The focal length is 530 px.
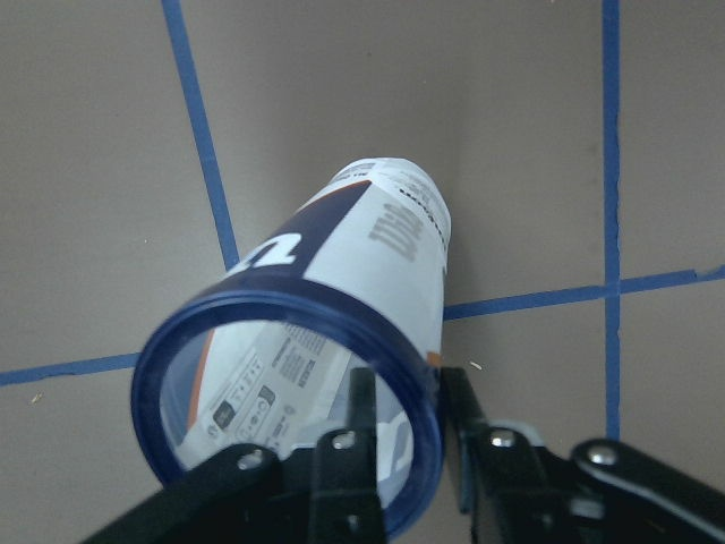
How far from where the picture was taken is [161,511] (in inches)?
3.59

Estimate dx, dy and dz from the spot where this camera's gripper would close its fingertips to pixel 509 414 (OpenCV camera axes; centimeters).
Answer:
(8.5, 6.2, 21.3)

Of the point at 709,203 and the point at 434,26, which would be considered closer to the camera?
the point at 434,26

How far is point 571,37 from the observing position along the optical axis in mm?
300

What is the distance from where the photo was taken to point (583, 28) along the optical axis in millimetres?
299

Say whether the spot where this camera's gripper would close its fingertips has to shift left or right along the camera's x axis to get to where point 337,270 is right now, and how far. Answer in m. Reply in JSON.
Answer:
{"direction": "left", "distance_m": 0.021}

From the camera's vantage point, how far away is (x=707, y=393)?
1.217 ft

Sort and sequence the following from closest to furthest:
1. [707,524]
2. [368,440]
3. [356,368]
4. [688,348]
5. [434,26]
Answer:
[707,524] → [368,440] → [356,368] → [434,26] → [688,348]

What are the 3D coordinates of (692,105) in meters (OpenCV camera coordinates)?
(0.190, -0.097, 0.313)

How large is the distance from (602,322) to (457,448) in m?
0.260

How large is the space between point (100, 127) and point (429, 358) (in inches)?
10.34

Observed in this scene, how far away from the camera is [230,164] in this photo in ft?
1.040

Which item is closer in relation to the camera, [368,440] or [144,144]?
[368,440]

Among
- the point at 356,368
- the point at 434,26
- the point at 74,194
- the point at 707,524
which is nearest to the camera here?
the point at 707,524

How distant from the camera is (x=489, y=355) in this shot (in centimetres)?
35.8

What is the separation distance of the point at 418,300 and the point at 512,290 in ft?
0.661

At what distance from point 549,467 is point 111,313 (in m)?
0.313

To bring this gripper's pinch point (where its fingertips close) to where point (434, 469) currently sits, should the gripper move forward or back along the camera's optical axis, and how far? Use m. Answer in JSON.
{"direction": "back", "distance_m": 0.021}

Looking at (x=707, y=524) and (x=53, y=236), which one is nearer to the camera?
(x=707, y=524)

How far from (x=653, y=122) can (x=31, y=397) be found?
1.439 feet

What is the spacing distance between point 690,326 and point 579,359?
7.6 centimetres

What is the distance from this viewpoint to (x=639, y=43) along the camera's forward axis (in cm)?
30.2

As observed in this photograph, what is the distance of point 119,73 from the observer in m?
0.300

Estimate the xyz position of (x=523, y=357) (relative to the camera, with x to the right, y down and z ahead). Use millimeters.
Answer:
(103, 59, 359)

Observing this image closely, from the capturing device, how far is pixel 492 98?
0.309 metres

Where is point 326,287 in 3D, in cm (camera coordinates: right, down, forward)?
(-1.1, 0.4, 13.2)

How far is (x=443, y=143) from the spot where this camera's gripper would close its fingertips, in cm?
19.7
